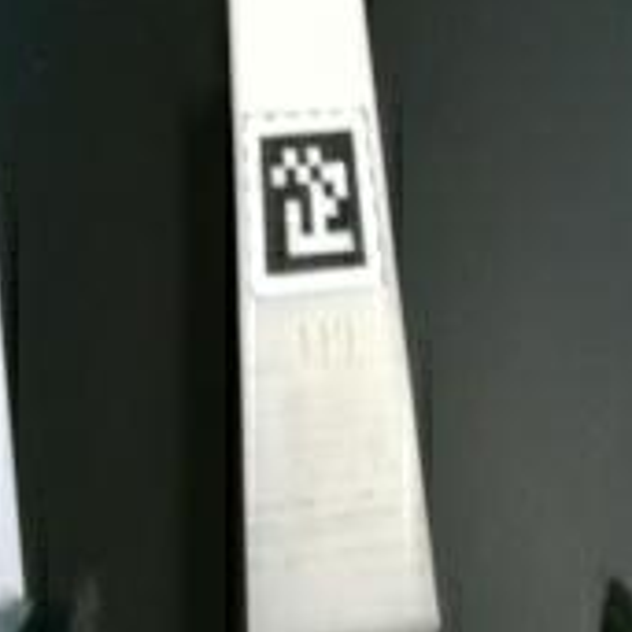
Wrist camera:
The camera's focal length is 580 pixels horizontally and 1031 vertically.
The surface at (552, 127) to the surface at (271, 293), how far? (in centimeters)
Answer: Roughly 10cm in a straight line.
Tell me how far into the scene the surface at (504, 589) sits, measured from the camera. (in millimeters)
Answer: 126mm or so.
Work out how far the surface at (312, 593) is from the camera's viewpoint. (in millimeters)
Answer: Depth: 94mm.
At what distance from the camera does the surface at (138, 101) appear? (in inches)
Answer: Looks like 6in.
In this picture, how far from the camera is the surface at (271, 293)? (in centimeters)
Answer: Maybe 11cm.
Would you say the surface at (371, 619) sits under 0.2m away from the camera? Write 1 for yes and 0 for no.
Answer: 1
